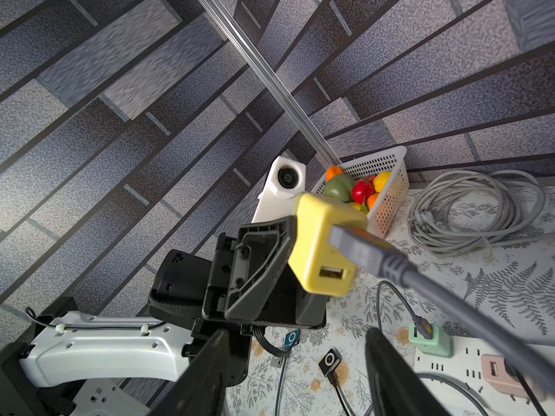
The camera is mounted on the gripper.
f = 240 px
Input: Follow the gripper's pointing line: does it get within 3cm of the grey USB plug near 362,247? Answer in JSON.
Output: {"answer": false}
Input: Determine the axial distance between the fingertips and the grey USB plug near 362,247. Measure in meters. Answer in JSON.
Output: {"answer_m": 0.007}
